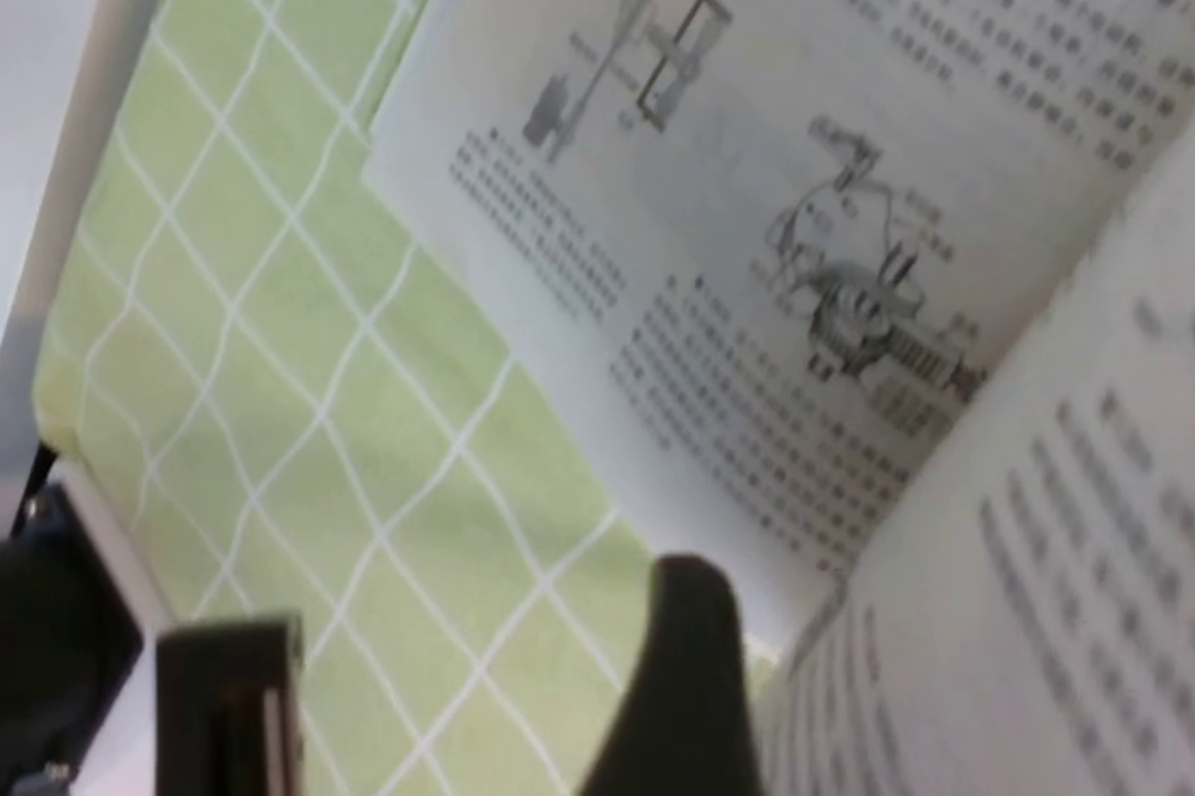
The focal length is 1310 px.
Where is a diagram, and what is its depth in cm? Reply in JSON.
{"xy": [845, 275], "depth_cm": 25.3}
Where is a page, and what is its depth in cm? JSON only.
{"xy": [806, 55], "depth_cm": 26.1}
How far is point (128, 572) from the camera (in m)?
0.491
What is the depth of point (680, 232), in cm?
28.5
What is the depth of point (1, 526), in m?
0.683
